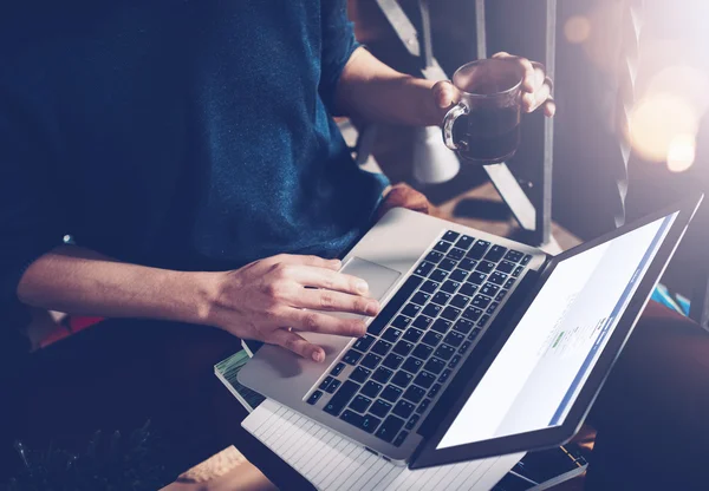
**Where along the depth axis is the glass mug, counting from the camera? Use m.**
0.993

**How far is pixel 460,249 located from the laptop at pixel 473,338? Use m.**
0.137

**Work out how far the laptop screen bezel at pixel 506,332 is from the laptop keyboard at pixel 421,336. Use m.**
0.093

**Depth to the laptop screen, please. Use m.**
0.860

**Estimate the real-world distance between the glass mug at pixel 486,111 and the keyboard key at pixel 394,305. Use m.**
0.227

